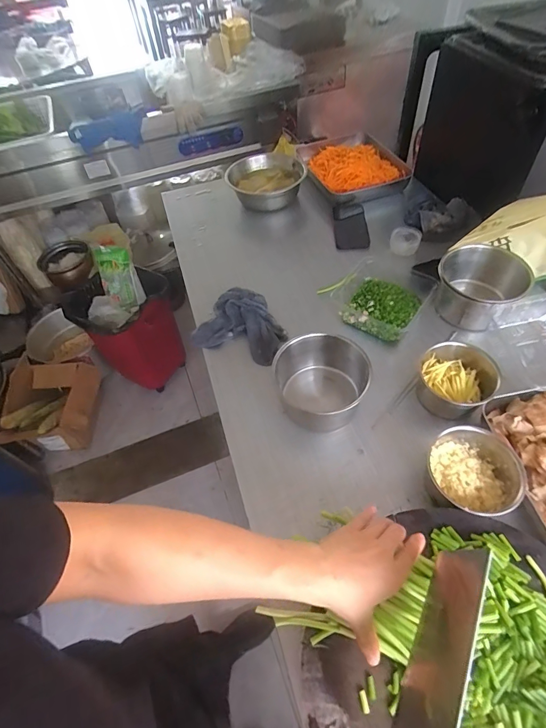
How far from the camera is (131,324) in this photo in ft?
4.207

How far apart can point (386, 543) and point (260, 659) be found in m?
0.945

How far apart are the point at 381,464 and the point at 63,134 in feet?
4.763

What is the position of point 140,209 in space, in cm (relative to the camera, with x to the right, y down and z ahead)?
(-66.7, -77.7, 189.4)

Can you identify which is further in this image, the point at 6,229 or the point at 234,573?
the point at 6,229

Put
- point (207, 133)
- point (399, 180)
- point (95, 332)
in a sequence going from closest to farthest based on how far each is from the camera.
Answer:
point (399, 180), point (95, 332), point (207, 133)

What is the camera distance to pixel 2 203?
1401mm

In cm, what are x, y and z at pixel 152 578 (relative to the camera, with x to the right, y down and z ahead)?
(-9.5, 16.9, 29.7)

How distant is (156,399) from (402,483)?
122.9cm

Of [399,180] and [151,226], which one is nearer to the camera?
[399,180]

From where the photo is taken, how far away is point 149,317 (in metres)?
1.294

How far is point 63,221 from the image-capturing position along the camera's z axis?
5.776 feet

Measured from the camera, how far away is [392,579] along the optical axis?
37.1 cm

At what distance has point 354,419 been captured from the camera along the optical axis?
0.632 meters

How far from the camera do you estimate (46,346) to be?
1.662 m

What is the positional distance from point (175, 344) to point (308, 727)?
47.54 inches

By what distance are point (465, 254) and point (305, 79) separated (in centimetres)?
124.2

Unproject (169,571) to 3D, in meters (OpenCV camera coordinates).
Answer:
(-0.082, 0.165, 0.299)

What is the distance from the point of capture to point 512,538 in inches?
18.13

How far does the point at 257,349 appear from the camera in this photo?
28.16 inches

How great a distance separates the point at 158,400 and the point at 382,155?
1198 mm

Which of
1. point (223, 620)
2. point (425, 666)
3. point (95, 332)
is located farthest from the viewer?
point (95, 332)

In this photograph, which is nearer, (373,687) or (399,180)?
(373,687)
